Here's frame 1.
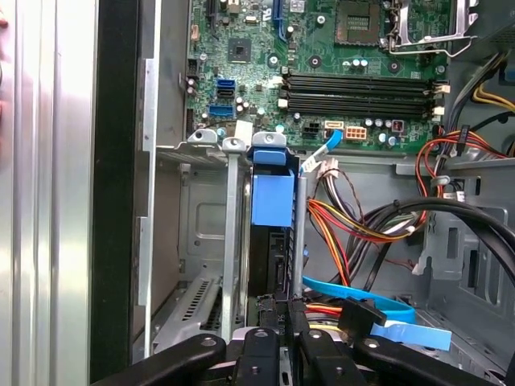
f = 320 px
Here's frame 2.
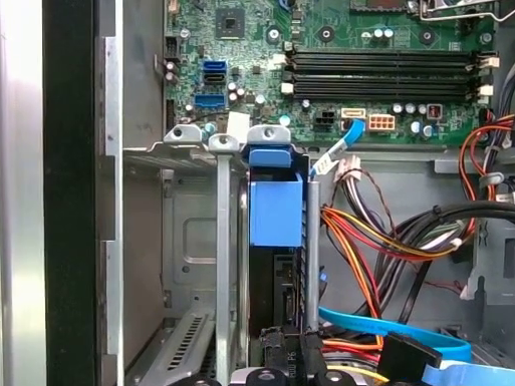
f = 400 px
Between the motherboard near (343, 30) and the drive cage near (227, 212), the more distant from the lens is the motherboard.
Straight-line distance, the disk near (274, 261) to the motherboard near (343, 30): 21.1 centimeters.
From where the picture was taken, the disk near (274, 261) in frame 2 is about 16.5 centimeters away.
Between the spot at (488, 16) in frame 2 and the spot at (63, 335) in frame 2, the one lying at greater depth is the spot at (488, 16) in frame 2.
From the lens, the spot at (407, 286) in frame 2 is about 31.4 centimeters away.
